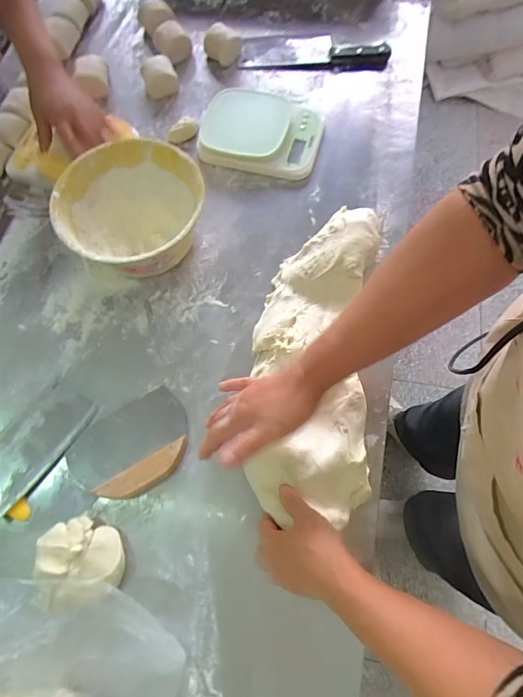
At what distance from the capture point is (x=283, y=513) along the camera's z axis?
0.458 meters

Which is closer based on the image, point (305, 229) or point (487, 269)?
point (487, 269)

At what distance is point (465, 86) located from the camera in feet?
5.635

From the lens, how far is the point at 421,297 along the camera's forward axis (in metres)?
0.346

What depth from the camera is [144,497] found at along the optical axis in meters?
0.522

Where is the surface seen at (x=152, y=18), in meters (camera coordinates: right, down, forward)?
(-0.214, -0.649, 0.814)

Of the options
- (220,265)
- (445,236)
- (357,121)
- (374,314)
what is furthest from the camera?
(357,121)

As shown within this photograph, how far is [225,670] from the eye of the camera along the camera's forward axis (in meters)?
0.454

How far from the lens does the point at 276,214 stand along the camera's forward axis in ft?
2.144

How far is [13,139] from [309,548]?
783 mm

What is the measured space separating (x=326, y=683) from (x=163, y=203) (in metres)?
0.640

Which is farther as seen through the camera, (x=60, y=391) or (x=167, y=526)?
(x=60, y=391)

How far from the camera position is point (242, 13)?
2.779 feet

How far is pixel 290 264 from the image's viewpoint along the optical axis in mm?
598

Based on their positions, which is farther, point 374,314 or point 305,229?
point 305,229

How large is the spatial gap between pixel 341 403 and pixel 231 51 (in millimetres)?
686

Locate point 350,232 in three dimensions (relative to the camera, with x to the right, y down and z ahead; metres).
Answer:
(0.121, -0.158, 0.565)

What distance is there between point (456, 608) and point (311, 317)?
1.060m

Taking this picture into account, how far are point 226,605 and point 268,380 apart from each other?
0.883 ft

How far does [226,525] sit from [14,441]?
0.295m

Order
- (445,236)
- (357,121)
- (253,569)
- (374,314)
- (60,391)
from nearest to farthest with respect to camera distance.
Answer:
1. (445,236)
2. (374,314)
3. (253,569)
4. (60,391)
5. (357,121)

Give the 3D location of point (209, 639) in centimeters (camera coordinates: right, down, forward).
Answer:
(-5.9, 32.7, 46.5)

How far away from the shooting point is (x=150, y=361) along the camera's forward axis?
1.907 feet
